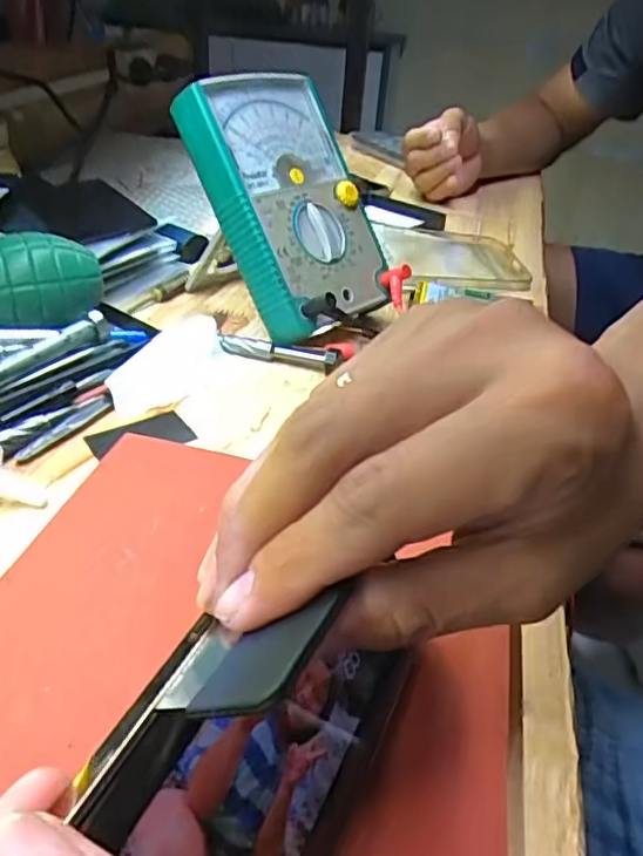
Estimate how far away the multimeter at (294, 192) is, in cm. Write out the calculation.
Endpoints: (229, 74), (335, 322)
True size ≈ 17.8 cm
Apparent size = √((335 - 229)² + (322 - 74)²) = 270 px
Focal length ≈ 660 px
Distance = focal length · true size / apparent size = 660 · 17.8 / 270 = 43.5 cm
